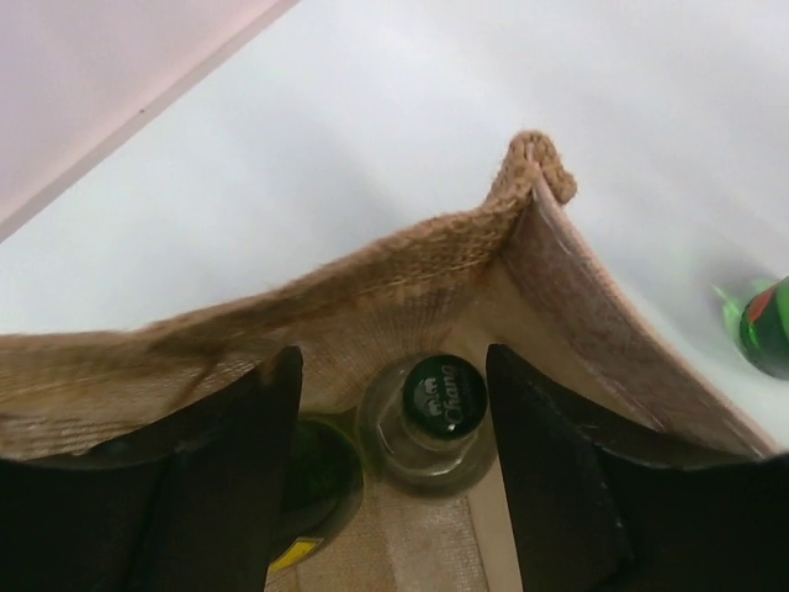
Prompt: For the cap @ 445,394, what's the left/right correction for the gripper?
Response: 0.6 inches to the right

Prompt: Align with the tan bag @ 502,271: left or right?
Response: right

